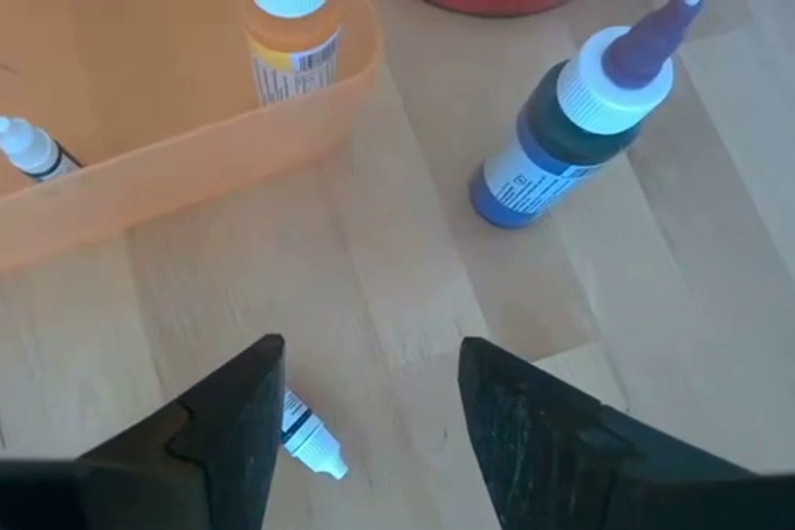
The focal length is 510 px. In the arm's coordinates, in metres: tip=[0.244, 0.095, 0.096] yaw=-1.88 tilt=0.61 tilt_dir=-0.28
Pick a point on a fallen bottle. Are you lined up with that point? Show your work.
Fallen bottle: pixel (313, 441)
Where the gripper would land if lowered vertically: (357, 390)
Gap right in the picture ≈ -0.018 m
Gap up in the picture ≈ -0.019 m
Picture right, in the arm's axes = (cos(yaw), sin(yaw)) = (cos(-1.88), sin(-1.88)) = (-0.304, -0.953)
Picture up, in the arm's axes = (-sin(yaw), cos(yaw)) = (0.953, -0.304)
Move = gap right * picture right + gap up * picture up = -0.018 * (-0.304, -0.953) + (-0.019) * (0.953, -0.304) = (-0.013, 0.023) m
New position = tip + move = (0.244, 0.095) + (-0.013, 0.023) = (0.231, 0.118) m
Distance to move = sqrt((-0.013)^2 + 0.023^2) = 0.026 m
Lined up (within 0.02 m)? 0.026 >= 0.02, so no
